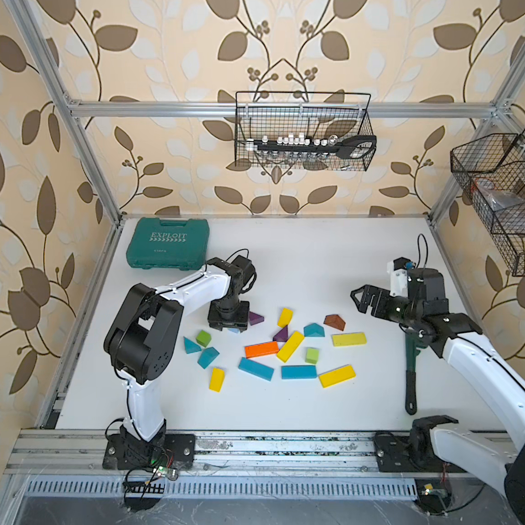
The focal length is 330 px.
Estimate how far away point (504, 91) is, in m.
0.883
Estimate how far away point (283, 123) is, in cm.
95.7
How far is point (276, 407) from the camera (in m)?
0.871
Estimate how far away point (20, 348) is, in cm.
78.4
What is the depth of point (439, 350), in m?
0.584
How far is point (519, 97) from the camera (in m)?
0.885
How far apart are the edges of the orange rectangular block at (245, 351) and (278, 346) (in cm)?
9.2
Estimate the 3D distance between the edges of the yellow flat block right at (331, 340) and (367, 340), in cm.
10.1
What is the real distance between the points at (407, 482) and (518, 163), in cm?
79.3
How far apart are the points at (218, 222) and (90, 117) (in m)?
0.513
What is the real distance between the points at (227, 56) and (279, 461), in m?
0.973
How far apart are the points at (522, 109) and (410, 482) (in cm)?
94.8
